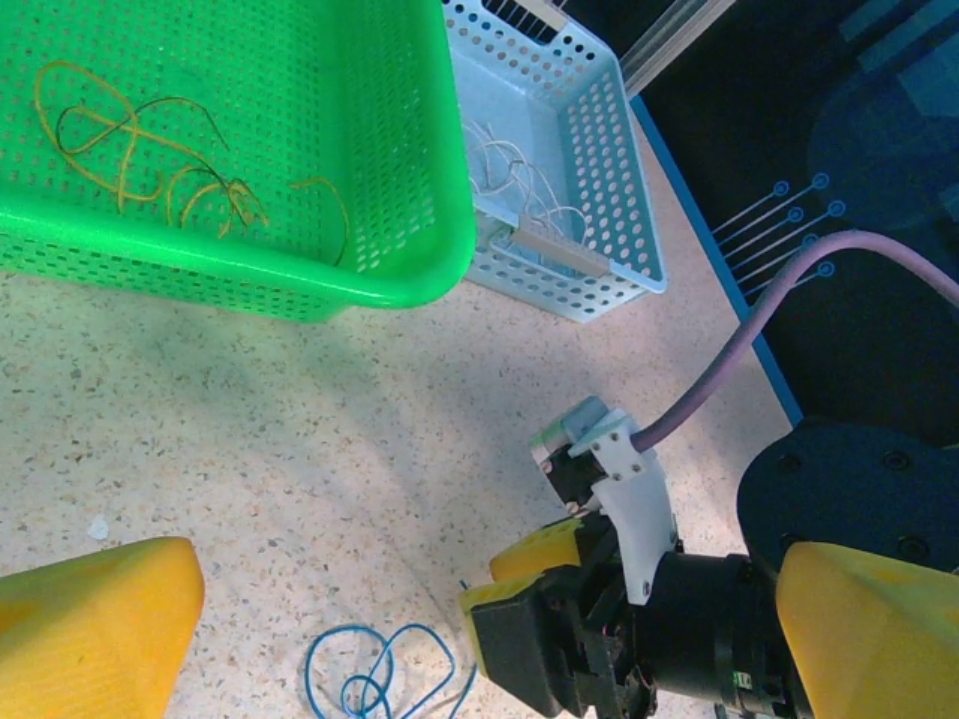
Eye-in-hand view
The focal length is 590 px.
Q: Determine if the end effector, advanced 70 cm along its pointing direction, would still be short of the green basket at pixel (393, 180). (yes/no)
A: no
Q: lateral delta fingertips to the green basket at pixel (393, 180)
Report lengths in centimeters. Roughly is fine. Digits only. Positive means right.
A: -6
